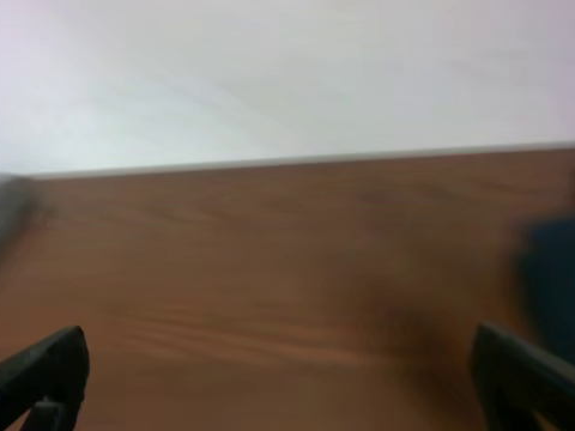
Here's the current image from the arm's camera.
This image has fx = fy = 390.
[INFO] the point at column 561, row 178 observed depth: 0.535 metres.
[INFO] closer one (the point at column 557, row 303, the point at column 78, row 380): The point at column 78, row 380.
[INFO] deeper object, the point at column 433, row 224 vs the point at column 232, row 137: The point at column 232, row 137.
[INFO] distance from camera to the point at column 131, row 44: 0.519 metres.
